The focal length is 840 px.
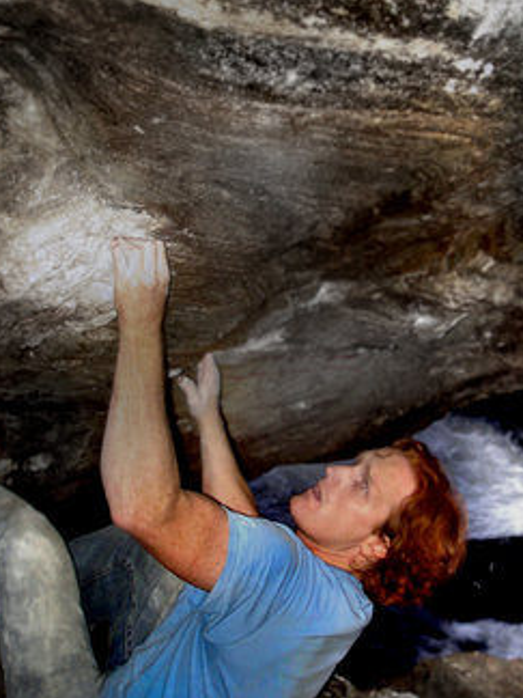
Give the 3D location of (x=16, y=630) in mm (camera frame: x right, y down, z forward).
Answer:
(-700, 801, 2531)

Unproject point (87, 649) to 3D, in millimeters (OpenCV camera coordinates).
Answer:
(-507, 876, 2575)

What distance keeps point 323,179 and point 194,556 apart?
49.3 inches

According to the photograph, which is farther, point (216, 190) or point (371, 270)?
point (371, 270)

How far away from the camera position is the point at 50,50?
2.25m

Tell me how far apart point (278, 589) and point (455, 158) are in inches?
56.5

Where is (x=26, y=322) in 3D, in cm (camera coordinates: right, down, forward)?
(-76, -9, 281)

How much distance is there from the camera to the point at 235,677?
7.22 ft

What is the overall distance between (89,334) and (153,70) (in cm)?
101

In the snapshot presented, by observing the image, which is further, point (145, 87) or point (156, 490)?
point (145, 87)

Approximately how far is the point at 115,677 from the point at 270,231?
4.62 ft

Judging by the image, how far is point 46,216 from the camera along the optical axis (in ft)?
8.27

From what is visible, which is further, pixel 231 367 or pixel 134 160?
pixel 231 367

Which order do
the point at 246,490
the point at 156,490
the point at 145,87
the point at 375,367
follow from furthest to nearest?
1. the point at 375,367
2. the point at 246,490
3. the point at 145,87
4. the point at 156,490

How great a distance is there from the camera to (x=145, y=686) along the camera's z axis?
2301 mm

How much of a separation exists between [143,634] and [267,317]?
115cm

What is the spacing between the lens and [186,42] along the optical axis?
2192 mm

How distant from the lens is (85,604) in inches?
117

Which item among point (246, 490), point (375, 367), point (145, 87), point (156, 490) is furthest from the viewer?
point (375, 367)

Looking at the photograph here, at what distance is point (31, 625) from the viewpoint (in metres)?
2.52

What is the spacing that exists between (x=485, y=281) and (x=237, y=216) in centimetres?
106

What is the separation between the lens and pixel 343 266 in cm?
302

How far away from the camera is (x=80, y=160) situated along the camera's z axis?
2.45m
